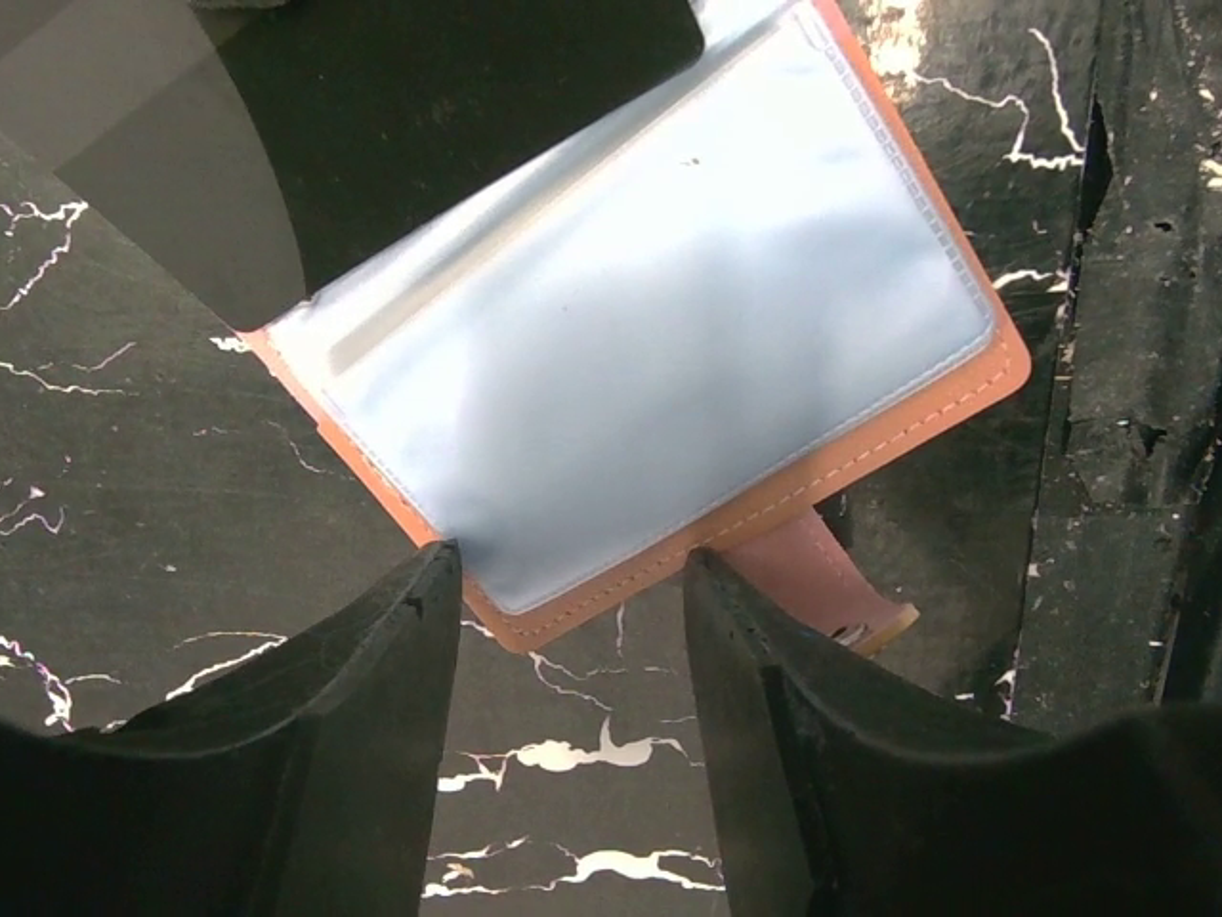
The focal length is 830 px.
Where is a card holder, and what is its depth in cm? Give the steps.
Pixel: (688, 325)
Edge pixels: (366, 482), (920, 159)
Span in the image = √((920 - 366)² + (482 - 159)²) = 641 px
Real span ≈ 9.9 cm
Distance = focal length · real span / span in the image = 830 · 9.9 / 641 = 12.8 cm
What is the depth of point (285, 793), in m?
0.061
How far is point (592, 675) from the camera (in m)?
0.165
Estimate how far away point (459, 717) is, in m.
0.174
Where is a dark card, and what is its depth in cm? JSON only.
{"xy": [266, 134], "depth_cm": 11.4}
